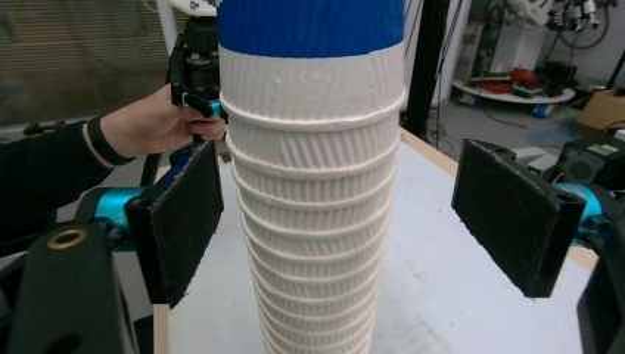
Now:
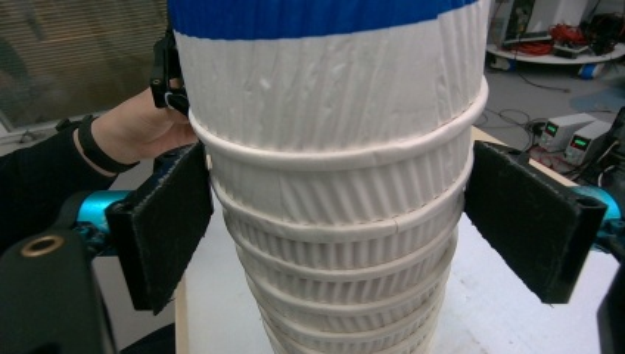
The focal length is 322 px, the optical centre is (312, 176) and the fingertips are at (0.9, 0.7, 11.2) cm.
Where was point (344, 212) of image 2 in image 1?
[316, 160]
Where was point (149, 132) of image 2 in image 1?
[156, 128]
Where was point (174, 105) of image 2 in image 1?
[189, 103]
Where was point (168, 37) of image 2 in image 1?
[182, 51]
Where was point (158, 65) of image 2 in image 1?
[175, 72]
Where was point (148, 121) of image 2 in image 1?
[157, 118]
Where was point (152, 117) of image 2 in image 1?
[162, 115]
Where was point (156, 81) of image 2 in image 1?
[176, 84]
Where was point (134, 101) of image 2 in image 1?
[146, 101]
